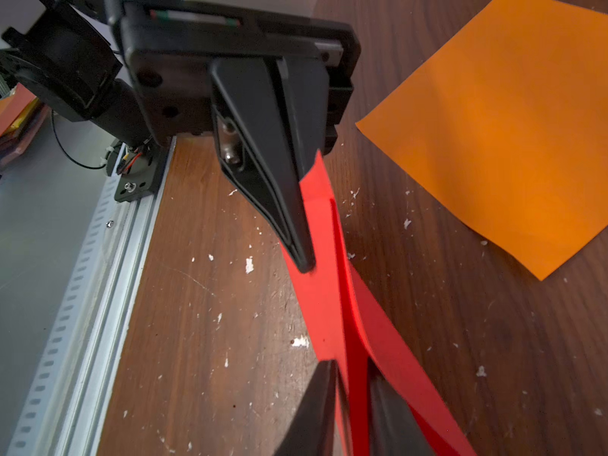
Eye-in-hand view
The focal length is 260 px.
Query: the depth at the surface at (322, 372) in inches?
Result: Maybe 3 in.
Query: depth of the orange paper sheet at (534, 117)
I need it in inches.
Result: Close to 7 in.
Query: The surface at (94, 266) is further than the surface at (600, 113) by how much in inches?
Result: Just about 8 in.
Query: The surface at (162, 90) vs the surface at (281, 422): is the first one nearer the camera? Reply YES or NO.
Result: YES
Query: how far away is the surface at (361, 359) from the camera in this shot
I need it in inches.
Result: Roughly 3 in.
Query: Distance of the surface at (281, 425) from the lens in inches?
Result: Depth: 7 in.
